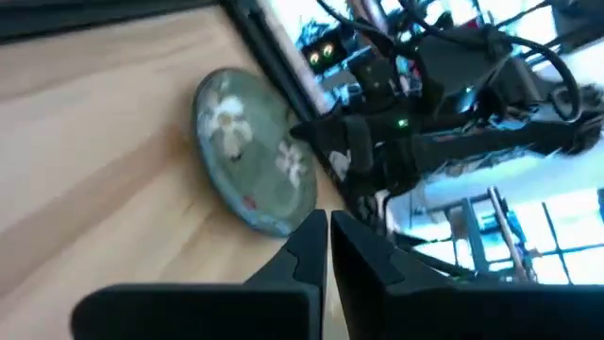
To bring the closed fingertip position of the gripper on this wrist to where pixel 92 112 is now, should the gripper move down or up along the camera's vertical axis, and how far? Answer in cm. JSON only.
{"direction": "up", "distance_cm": 6.5}

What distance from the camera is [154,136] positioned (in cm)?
27.0

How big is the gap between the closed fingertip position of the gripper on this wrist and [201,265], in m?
0.195

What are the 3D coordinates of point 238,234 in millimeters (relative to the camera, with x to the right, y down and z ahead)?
(-68, 63, 313)

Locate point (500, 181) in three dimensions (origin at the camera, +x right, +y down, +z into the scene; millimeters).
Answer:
(2131, 95, 3292)

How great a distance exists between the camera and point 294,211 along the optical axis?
15.10 inches

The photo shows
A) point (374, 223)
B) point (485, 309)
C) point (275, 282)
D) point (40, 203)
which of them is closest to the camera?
point (485, 309)

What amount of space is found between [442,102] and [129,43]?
12.09 inches

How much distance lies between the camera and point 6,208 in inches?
6.83

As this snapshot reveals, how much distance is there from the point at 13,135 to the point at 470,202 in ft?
11.088

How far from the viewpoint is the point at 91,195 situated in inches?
8.34

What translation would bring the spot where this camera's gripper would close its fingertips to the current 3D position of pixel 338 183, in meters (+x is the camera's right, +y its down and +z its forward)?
(0.049, 0.000, 0.428)

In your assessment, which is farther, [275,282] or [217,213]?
[217,213]

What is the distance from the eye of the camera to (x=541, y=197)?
3.158 m

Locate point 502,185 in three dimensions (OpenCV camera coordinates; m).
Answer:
(2.149, 0.136, 3.288)

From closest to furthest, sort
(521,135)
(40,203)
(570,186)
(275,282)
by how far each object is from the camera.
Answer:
(275,282), (40,203), (521,135), (570,186)

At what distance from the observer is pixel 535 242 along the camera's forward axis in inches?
126.60

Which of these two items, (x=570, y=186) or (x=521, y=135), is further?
(x=570, y=186)

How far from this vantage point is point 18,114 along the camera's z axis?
7.59 inches

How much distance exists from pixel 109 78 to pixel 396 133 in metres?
0.282

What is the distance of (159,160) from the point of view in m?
0.266

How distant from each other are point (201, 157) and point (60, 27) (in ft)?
0.464

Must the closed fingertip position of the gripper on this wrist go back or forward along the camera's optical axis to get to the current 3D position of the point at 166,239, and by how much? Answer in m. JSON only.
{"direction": "forward", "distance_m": 0.138}

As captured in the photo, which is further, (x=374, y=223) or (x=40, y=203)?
(x=374, y=223)

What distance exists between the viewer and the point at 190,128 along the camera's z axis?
0.307m

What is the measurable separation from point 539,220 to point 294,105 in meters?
3.726

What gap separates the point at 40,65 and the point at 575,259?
165.39 inches
